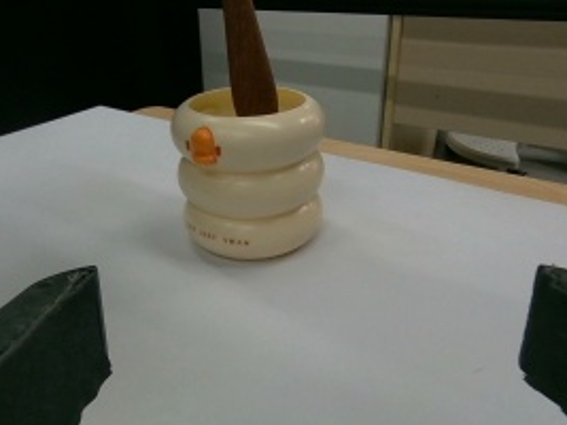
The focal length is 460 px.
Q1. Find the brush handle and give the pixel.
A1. (249, 54)

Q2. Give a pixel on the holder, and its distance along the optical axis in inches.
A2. (251, 177), 11.3 inches

